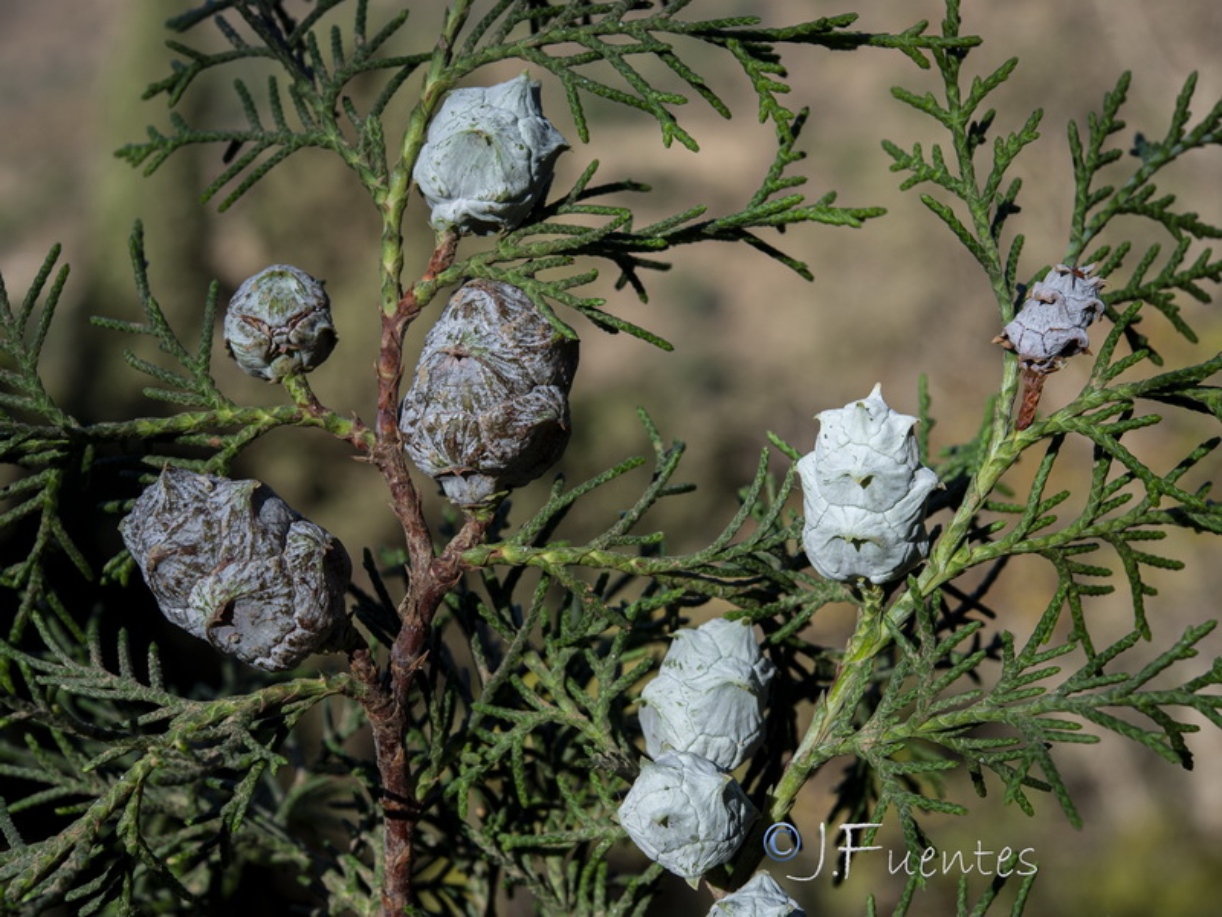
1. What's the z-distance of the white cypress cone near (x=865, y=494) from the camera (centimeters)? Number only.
14.5
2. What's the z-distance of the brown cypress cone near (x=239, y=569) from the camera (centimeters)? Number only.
14.2
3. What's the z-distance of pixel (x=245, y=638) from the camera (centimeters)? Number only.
14.4
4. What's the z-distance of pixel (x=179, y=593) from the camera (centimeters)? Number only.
14.3
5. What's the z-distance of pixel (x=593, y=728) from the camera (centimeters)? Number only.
16.7
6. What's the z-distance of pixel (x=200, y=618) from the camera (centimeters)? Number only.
14.3
